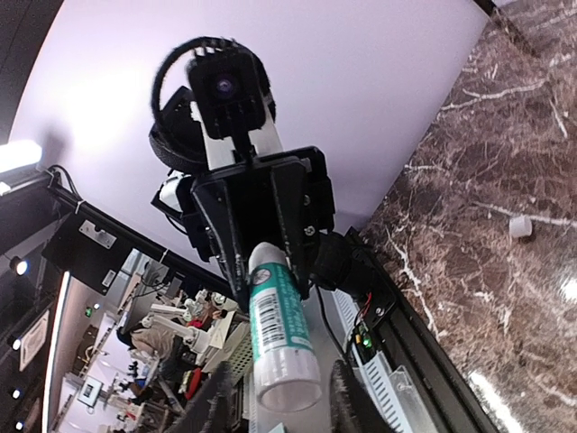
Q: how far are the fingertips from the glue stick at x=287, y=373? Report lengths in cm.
0.7 cm
